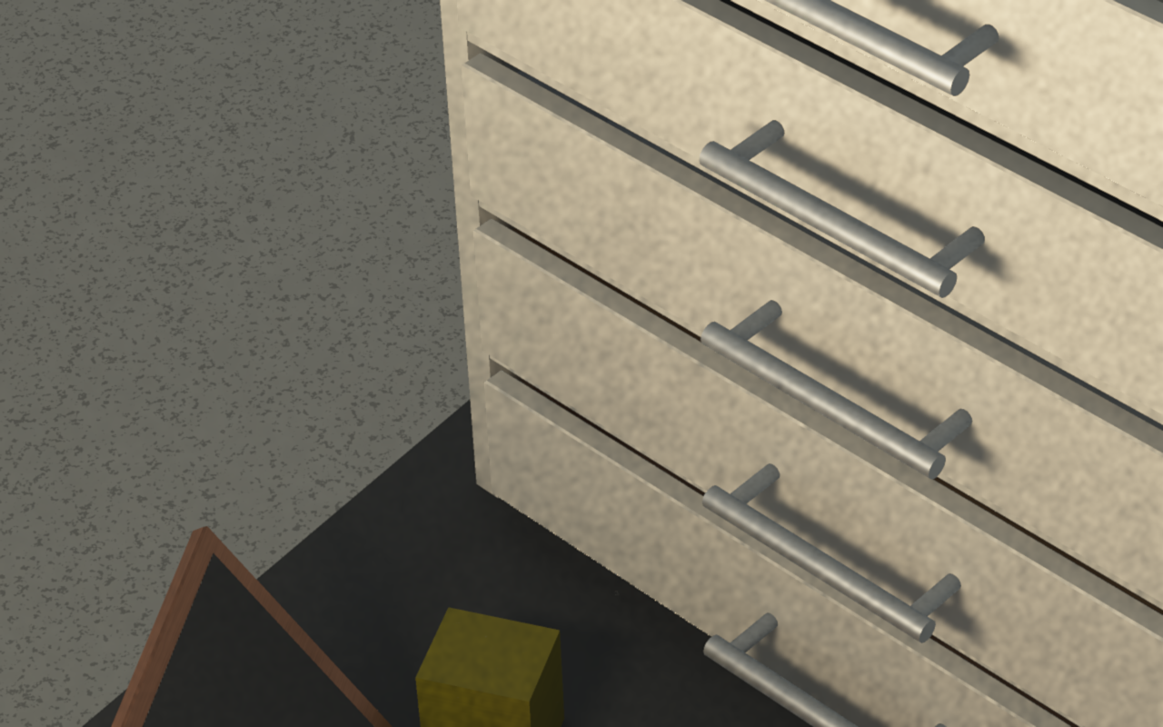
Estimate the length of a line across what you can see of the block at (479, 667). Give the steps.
True size ≈ 6.5 cm
Edge pixels: (421, 667), (561, 667)
Size in pixels = 561 - 421 = 140 px
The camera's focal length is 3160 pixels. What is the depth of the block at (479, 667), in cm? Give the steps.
Depth = focal length · true size / size in pixels = 3160 · 6.5 / 140 = 146.7 cm
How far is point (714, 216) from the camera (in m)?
1.32
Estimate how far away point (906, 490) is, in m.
1.32
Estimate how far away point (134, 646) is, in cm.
272.3
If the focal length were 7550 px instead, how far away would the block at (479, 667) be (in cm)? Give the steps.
Depth = focal length · true size / size in pixels = 7550 · 6.5 / 140 = 350.5 cm
